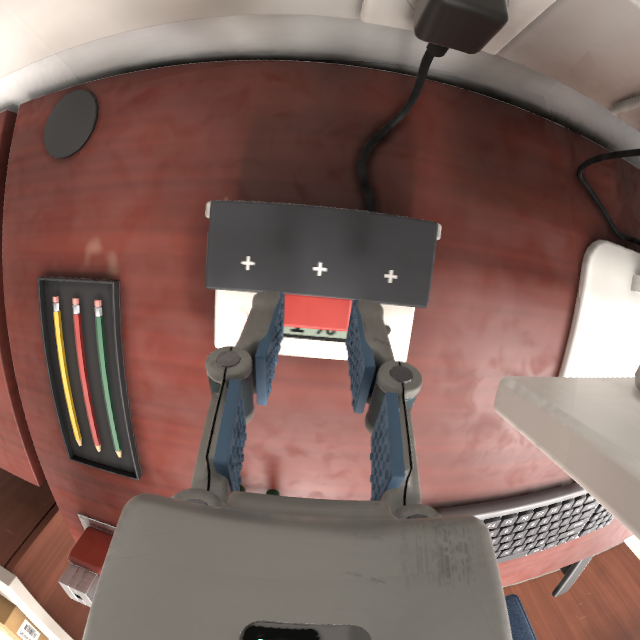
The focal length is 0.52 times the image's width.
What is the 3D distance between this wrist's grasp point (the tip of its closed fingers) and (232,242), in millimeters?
79

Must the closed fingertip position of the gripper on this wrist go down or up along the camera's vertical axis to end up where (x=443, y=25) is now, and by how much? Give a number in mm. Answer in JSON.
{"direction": "up", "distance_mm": 137}

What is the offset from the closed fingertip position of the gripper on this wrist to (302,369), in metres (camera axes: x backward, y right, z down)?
(-0.135, -0.013, 0.033)

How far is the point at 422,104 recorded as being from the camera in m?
0.221

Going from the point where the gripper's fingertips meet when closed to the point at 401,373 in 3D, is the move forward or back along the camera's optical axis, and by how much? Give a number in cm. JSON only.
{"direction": "back", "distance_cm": 3.3}

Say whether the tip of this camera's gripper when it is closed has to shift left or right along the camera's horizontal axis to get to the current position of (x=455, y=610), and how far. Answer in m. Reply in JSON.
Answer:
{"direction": "right", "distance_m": 0.023}

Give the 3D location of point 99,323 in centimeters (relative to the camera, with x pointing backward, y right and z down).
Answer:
(-24.9, -19.6, 0.3)

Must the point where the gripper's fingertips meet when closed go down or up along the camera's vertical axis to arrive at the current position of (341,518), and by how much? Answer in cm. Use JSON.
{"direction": "down", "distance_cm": 2.9}

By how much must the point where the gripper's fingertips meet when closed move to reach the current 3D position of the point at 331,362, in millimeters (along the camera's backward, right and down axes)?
(-134, 11, 27)

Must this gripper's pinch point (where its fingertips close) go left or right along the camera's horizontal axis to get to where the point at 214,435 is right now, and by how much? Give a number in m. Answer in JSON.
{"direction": "left", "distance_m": 0.025}

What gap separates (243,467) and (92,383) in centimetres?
17.3

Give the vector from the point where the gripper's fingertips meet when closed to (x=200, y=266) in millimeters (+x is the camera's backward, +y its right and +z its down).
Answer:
(-114, -93, -50)

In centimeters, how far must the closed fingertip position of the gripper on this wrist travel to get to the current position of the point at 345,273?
5.7

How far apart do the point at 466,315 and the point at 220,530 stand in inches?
10.32

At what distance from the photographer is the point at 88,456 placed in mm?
291

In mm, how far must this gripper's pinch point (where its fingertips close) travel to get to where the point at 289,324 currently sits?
53

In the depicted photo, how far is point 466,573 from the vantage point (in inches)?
1.60

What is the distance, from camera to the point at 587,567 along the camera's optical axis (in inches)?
50.64

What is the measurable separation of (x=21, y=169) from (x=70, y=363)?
215 millimetres

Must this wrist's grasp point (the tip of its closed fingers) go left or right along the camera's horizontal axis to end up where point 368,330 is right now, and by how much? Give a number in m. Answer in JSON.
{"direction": "right", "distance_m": 0.020}
